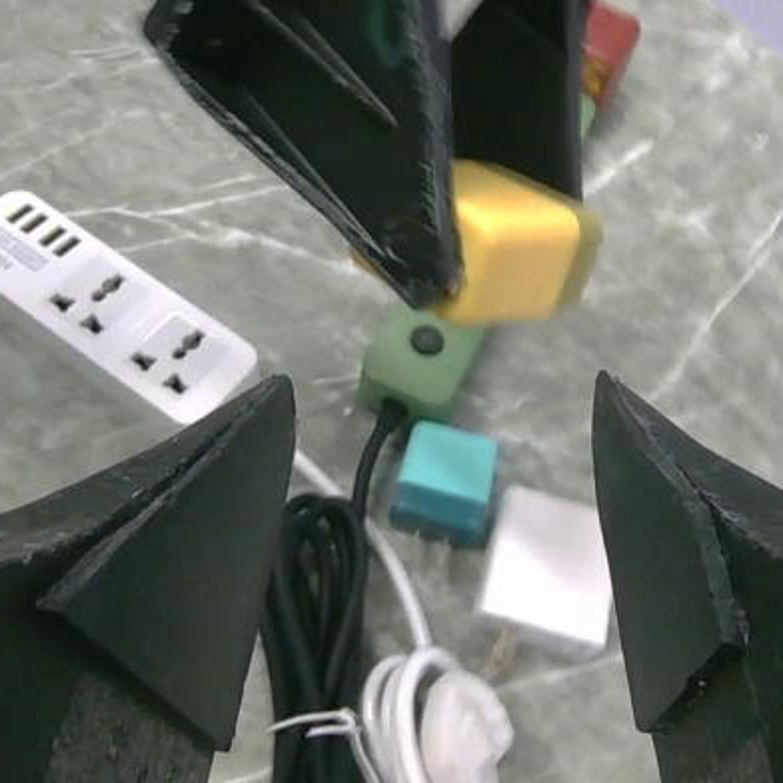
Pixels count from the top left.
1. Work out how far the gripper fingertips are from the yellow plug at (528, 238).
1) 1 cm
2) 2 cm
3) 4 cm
3) 4 cm
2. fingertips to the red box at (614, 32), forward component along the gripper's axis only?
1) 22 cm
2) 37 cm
2) 37 cm
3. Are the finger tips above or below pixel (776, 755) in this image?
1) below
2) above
2) above
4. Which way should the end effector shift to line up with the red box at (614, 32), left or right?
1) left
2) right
2) right
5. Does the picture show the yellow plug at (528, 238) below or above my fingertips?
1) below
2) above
2) above
